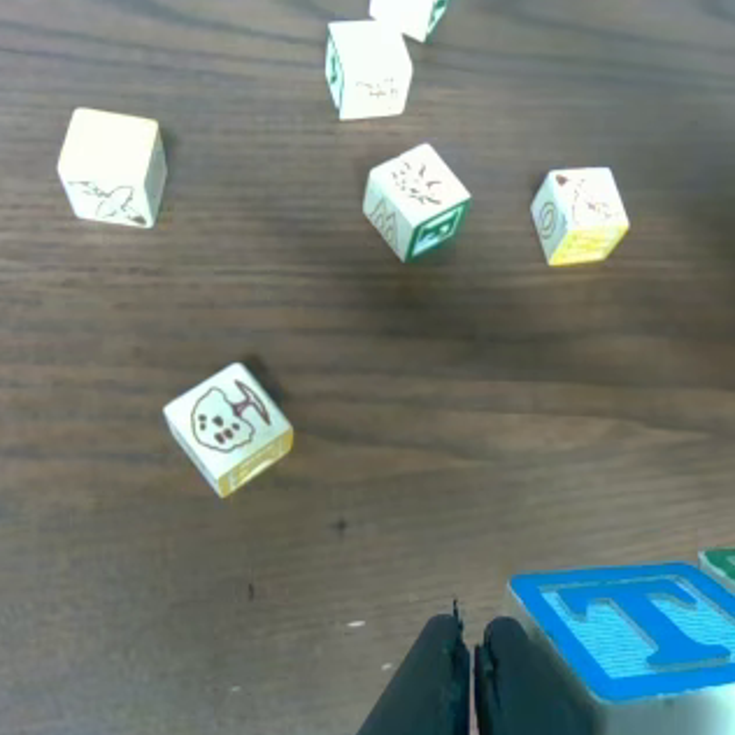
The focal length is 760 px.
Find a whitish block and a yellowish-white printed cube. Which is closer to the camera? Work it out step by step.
Whitish block: at (110, 166), depth ≈ 27.1 cm
Yellowish-white printed cube: at (580, 217), depth ≈ 31.5 cm
Comparison: 27.1 < 31.5
Closer: whitish block
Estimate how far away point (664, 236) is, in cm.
36.2
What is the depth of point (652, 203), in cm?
36.8
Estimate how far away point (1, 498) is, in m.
0.251
